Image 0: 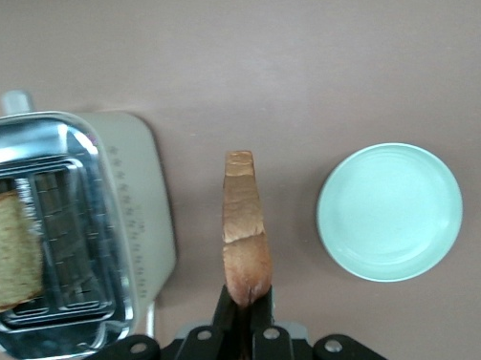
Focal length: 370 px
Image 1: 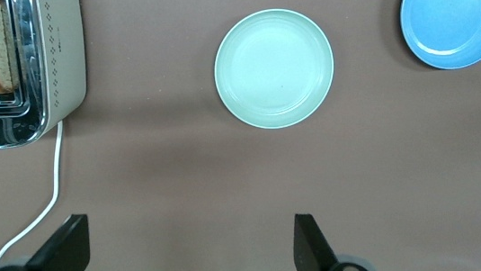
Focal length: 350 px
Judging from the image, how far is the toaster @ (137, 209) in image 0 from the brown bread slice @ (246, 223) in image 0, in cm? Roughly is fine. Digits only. 29
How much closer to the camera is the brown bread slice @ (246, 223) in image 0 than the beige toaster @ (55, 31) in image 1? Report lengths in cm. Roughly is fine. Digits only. 27
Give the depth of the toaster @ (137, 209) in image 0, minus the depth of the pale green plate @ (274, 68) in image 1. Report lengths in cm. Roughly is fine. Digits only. -18
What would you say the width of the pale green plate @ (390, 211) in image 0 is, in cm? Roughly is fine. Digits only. 20
